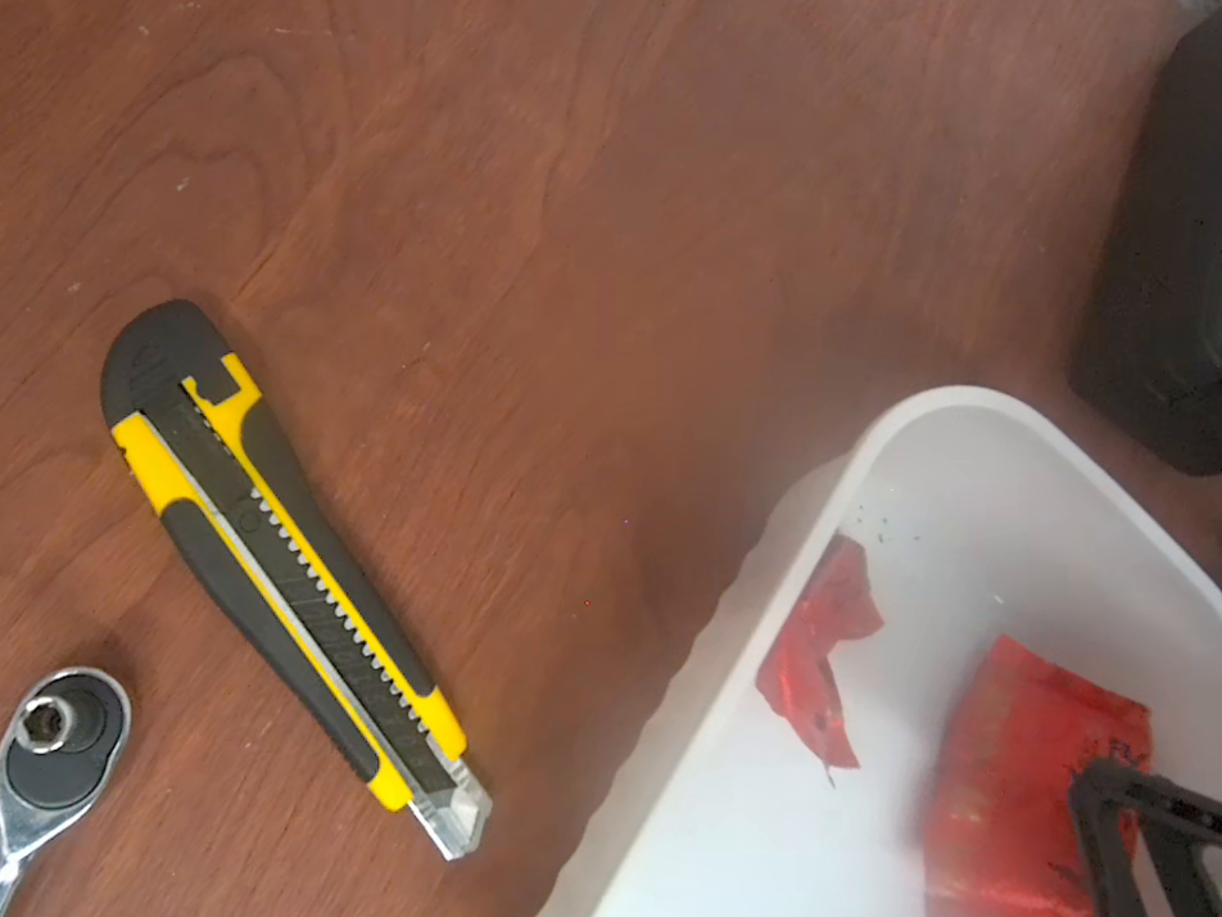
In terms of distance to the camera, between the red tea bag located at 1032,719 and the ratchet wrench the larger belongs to the red tea bag.
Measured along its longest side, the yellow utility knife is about 16.6 centimeters.
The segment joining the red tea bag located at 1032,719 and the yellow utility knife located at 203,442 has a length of 26.9 centimeters.
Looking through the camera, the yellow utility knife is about 23.5 centimeters away.
